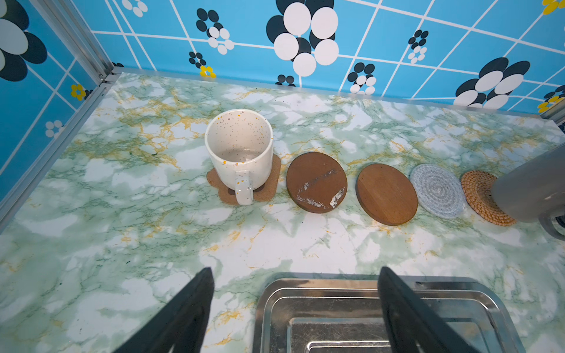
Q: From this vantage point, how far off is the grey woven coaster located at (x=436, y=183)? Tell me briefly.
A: Close to 380 millimeters.
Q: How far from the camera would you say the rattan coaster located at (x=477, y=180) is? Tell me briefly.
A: The camera is 397 millimeters from the rattan coaster located at (x=477, y=180).
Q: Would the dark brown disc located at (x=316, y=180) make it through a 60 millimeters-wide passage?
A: nope
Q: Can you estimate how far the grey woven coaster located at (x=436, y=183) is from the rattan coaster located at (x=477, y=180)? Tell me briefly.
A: It's about 96 millimeters.
